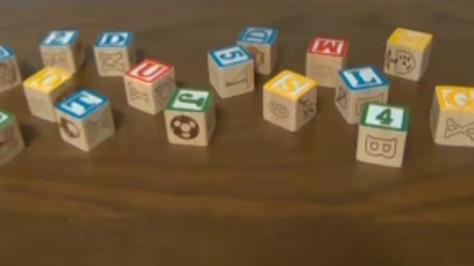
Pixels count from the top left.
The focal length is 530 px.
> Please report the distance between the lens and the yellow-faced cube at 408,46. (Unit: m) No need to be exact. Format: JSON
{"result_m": 0.43}
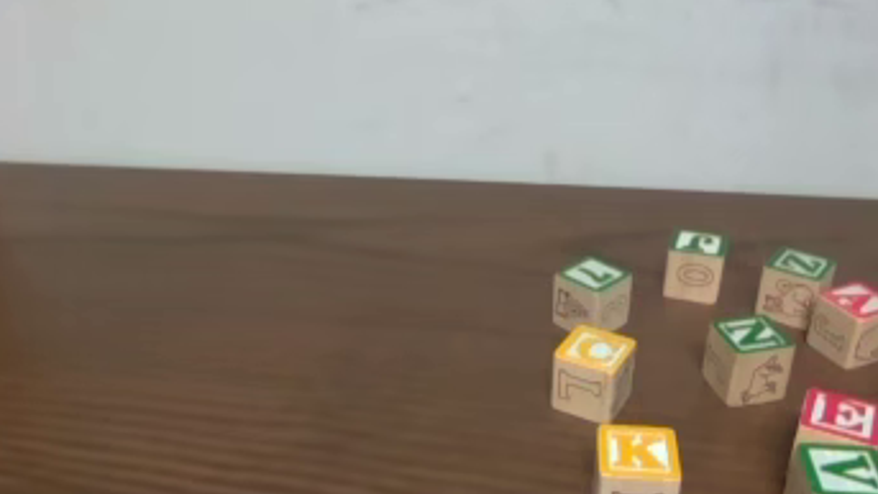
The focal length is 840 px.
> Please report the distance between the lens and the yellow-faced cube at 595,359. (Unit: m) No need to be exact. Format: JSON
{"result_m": 0.37}
